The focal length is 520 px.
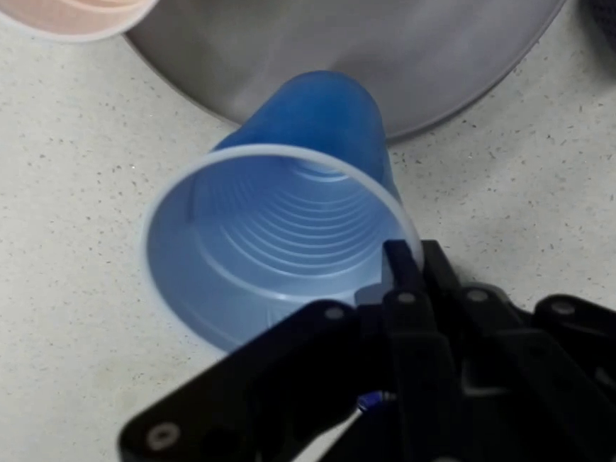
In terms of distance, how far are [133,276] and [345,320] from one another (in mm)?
315

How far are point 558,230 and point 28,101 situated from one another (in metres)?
0.356

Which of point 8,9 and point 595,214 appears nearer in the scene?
point 8,9

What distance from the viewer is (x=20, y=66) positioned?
320mm

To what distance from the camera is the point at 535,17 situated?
26.8cm

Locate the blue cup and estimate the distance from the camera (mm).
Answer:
[285, 210], 233 mm

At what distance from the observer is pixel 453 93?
0.292m

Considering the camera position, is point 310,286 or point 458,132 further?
point 458,132

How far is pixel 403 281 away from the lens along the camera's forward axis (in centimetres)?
13.4

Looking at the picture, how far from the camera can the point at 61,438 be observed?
0.506m

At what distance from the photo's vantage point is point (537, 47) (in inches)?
11.29

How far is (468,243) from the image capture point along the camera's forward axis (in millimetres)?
355

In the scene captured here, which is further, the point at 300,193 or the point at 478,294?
the point at 300,193

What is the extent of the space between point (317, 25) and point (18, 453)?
505 mm

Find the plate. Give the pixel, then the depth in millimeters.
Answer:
(456, 34), 282 millimeters

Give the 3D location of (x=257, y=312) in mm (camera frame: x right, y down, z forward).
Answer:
(-19, 32, 202)

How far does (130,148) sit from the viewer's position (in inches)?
13.46

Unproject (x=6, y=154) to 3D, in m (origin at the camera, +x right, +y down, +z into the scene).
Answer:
(-0.204, -0.052, 0.353)

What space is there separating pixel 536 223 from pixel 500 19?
5.43 inches
